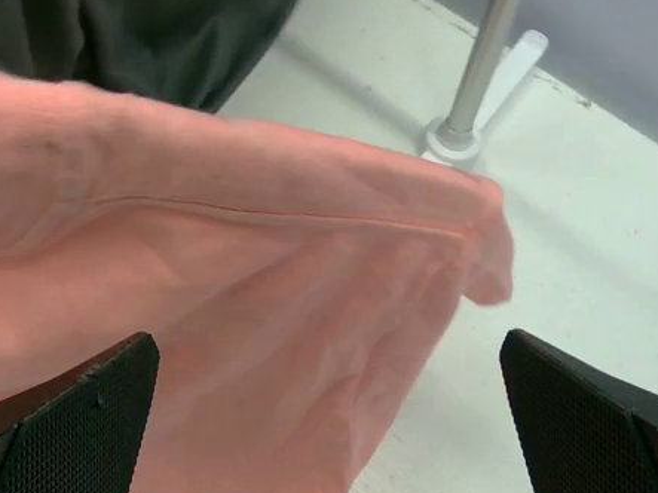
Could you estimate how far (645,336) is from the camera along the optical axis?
1.696ft

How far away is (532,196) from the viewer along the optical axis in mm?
574

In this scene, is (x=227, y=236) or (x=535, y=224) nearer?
(x=227, y=236)

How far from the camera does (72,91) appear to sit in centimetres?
14.3

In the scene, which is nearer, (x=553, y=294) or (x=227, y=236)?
(x=227, y=236)

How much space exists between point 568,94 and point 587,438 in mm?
616

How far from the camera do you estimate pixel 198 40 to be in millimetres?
593

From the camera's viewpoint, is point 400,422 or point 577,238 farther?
point 577,238

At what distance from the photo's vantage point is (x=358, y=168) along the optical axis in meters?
0.167

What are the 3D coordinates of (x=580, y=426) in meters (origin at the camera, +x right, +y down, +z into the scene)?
(0.045, 0.033, 0.103)

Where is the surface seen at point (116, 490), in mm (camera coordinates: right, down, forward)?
(-44, 51, 120)

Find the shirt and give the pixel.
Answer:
(222, 288)

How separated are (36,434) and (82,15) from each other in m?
0.408

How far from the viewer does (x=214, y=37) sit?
23.59 inches

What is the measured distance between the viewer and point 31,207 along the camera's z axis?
154 mm

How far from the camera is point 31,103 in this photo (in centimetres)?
13.9

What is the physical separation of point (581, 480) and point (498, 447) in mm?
386

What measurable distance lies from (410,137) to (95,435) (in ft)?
1.694
